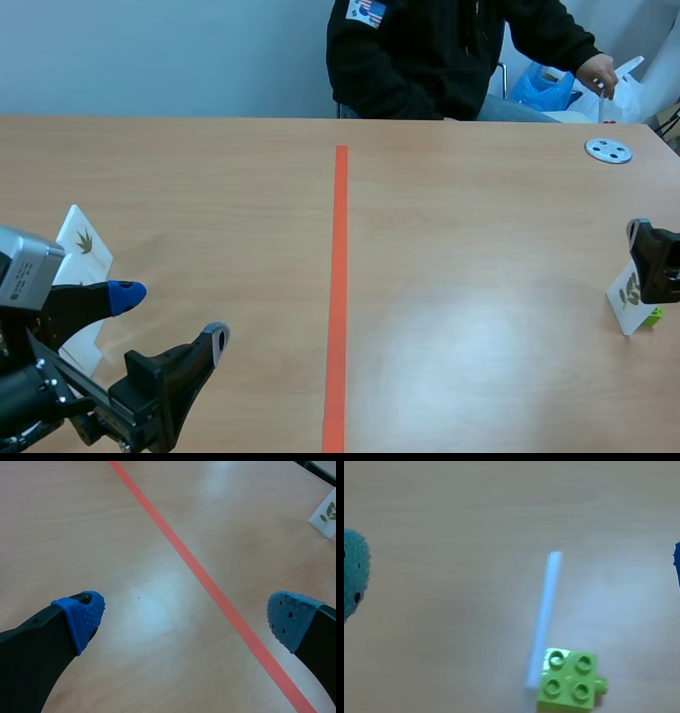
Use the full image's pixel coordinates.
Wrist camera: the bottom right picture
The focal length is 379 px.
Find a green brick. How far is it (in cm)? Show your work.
Location: (570, 680)
Opposite edges: (541, 678), (606, 687)
Size in the image = sqrt((606 - 541)^2 + (687 - 678)^2) = 66 px
Real size ≈ 4.1 cm
Depth = focal length * real size / size in the image = 379 * 4.1 / 66 = 23.5 cm
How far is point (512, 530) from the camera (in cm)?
31.3
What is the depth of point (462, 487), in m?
0.338
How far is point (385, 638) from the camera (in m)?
0.250
